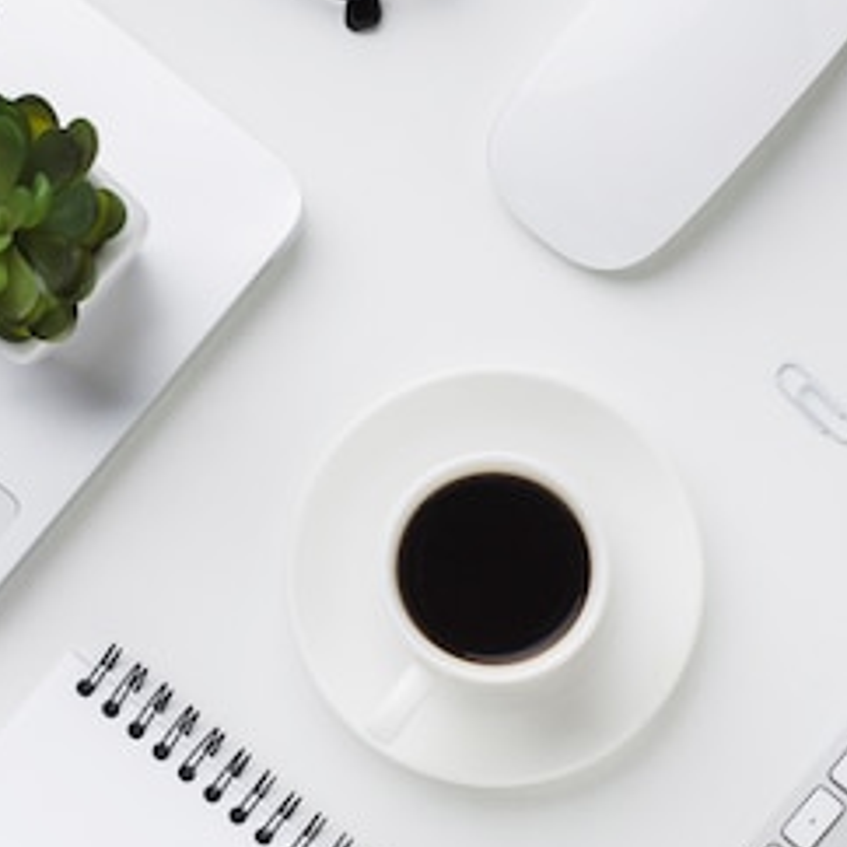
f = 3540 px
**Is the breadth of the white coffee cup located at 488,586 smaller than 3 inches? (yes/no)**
Yes.

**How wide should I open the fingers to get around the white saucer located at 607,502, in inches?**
4.2 inches.

